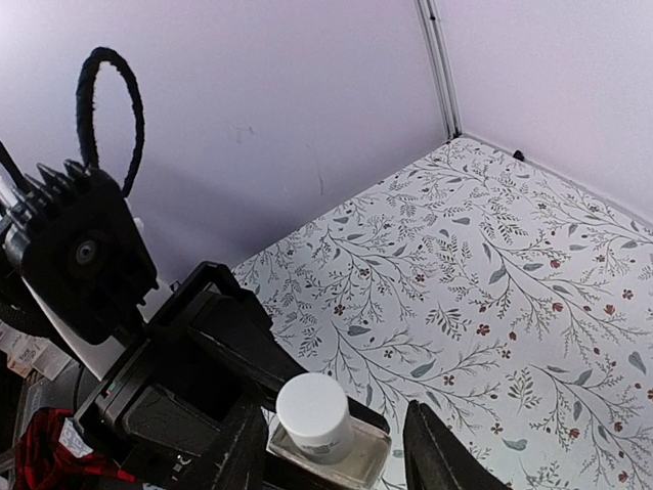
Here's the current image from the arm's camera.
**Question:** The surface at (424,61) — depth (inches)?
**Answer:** around 26.8 inches

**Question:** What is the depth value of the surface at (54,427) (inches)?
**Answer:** around 15.5 inches

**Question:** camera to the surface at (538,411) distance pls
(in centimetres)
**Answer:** around 29.8 centimetres

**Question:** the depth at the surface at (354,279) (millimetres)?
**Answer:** around 539 millimetres

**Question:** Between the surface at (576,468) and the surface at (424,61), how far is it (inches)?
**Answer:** around 30.4 inches

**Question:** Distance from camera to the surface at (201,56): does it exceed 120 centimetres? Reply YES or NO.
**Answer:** NO

